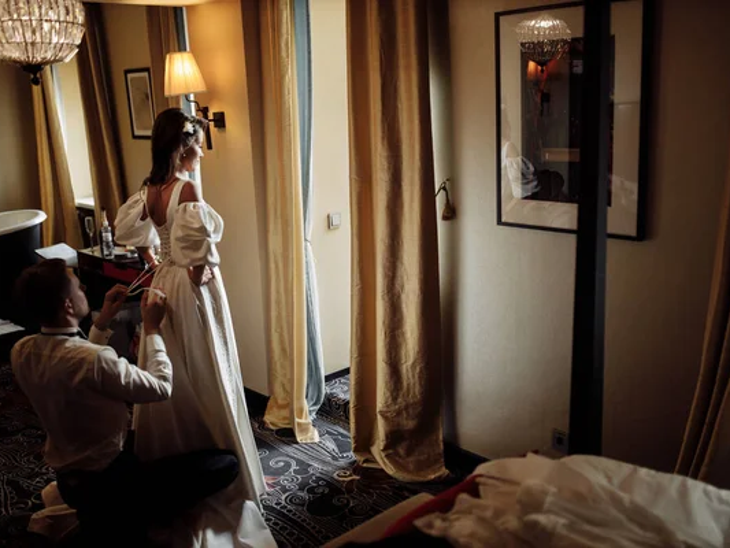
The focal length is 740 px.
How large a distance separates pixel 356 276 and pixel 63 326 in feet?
4.67

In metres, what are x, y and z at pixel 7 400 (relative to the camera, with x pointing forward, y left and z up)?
(4.47, 2.14, -0.76)

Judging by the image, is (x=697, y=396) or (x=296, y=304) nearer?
(x=697, y=396)

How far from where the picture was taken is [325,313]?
4275mm

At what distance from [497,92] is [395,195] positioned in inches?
23.3

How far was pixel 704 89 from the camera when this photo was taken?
2.26 meters

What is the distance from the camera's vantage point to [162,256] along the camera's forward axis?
10.1ft

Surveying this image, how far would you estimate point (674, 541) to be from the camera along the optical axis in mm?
1382

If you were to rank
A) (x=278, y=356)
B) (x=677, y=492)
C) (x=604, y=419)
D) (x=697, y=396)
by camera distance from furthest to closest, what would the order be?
1. (x=278, y=356)
2. (x=604, y=419)
3. (x=697, y=396)
4. (x=677, y=492)

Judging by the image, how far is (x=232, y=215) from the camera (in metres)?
4.08

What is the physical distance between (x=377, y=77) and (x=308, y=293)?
4.05 ft

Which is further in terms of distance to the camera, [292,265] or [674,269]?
[292,265]

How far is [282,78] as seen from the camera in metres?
3.57

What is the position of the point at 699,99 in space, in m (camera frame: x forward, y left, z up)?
(2.28, -1.03, 0.54)

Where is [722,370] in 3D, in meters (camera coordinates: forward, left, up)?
(2.15, -1.04, -0.28)

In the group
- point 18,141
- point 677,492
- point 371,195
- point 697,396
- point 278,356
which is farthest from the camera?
point 18,141

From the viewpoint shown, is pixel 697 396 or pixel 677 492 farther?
pixel 697 396

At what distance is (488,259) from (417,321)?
40cm

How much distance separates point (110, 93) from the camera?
18.1 ft

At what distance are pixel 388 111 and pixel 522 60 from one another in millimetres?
595

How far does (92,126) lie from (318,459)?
3349 millimetres

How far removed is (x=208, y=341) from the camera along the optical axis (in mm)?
2915

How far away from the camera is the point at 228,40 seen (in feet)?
12.7
